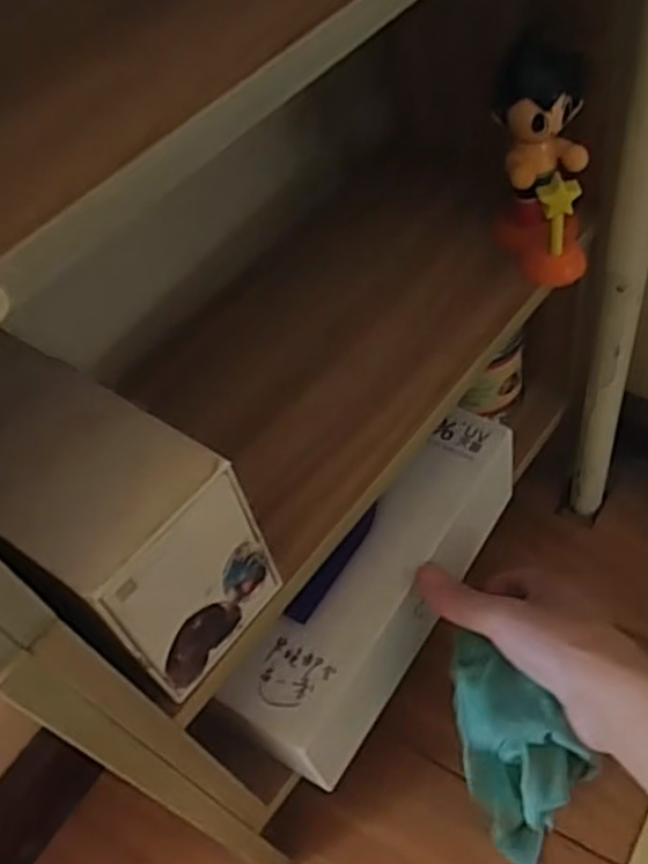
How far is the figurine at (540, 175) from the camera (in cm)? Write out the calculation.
Opposite edges: (538, 33), (543, 286)
Physical size ≈ 12.5 cm
Size in the image = √((543 - 538)² + (286 - 33)²) = 253 px
Focal length ≈ 810 px
Depth = focal length × physical size / size in the image = 810 × 12.5 / 253 = 40.0 cm
